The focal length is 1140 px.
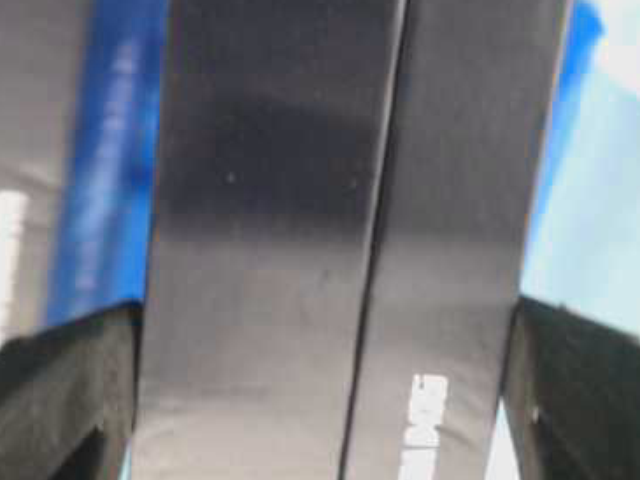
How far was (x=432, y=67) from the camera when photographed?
0.134m

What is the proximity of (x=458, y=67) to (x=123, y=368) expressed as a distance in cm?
5.9

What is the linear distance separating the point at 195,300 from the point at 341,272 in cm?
1.8

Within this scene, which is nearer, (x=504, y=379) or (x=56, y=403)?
(x=56, y=403)

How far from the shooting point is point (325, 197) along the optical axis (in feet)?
0.451

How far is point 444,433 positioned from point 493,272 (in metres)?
0.025

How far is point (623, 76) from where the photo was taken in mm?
277

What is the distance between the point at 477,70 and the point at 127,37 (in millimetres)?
119

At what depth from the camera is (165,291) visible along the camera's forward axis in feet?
0.463

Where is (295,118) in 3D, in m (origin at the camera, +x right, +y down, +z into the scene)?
(-0.003, -0.014, 0.134)

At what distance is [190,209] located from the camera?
5.40 inches

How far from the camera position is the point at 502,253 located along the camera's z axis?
0.469 feet

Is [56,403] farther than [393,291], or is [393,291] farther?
[393,291]

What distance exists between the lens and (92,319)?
0.464 ft

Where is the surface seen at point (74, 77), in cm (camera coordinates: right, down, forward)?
(-4.9, -3.2, 22.7)

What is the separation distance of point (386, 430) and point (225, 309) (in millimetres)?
29

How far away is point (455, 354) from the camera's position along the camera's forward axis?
148 mm

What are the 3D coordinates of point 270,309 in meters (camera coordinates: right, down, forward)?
(-0.006, 0.009, 0.143)

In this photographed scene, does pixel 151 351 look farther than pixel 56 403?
Yes

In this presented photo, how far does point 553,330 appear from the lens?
0.134m

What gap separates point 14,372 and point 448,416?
6.0 centimetres
